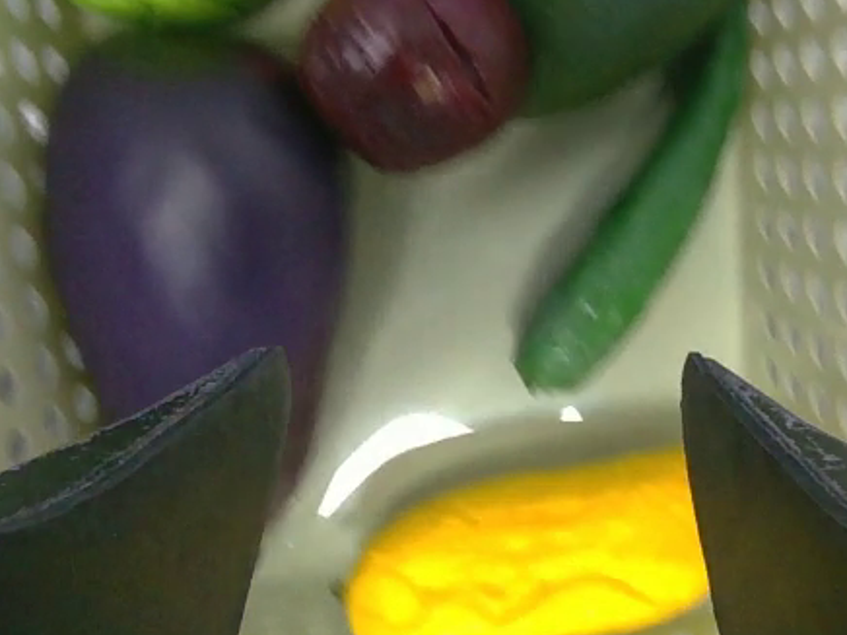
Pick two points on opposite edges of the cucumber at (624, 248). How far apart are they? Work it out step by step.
True size ~ 11.6 cm
Opposite edges: (537, 392), (750, 45)
Size in the image = sqrt((750 - 537)**2 + (392 - 45)**2) = 407 px
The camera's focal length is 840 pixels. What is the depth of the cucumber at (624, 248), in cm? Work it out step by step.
Depth = focal length * true size / size in the image = 840 * 11.6 / 407 = 23.9 cm
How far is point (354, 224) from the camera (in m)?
0.253
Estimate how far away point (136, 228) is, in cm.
18.6
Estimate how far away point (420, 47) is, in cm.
17.7
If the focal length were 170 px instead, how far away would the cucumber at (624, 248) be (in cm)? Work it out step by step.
Depth = focal length * true size / size in the image = 170 * 11.6 / 407 = 4.8 cm
